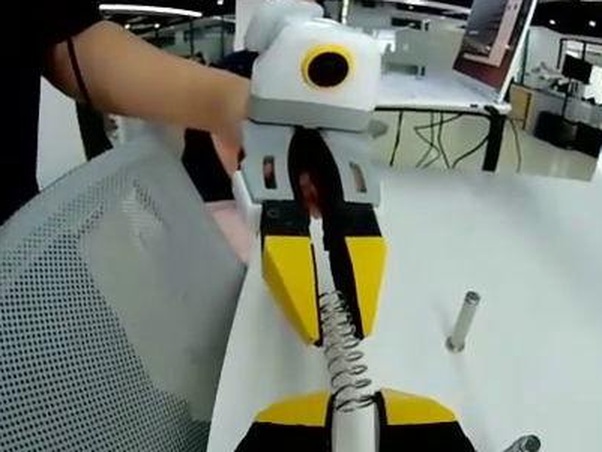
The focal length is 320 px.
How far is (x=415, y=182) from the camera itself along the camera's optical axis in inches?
20.25

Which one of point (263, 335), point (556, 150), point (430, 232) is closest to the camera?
point (263, 335)

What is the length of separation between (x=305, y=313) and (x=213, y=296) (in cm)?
18.0

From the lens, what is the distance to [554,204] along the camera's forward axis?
43.8cm

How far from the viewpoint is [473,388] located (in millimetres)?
191

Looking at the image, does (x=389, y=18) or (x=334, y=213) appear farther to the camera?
(x=389, y=18)

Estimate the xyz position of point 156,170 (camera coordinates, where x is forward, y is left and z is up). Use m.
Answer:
(0.262, 0.130, 0.051)

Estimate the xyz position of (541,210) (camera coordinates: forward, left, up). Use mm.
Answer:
(418, -393, 34)

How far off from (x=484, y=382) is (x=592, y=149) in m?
5.383

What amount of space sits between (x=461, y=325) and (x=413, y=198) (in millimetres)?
279

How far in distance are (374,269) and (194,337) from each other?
0.174m

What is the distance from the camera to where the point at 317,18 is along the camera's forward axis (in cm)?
15.6

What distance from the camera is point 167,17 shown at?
4.717m

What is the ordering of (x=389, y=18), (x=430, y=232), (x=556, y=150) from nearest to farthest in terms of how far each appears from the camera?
(x=430, y=232), (x=556, y=150), (x=389, y=18)

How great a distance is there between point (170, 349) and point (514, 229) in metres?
0.441

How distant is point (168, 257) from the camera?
251 mm

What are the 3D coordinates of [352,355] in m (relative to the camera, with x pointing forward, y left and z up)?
(0.119, -0.020, -0.052)

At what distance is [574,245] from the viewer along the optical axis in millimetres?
331

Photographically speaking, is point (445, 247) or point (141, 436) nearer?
point (141, 436)

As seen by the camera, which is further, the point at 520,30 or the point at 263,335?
the point at 520,30

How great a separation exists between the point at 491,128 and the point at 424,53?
5206mm

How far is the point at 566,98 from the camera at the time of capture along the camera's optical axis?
3.286 meters

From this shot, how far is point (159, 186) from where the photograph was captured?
262mm
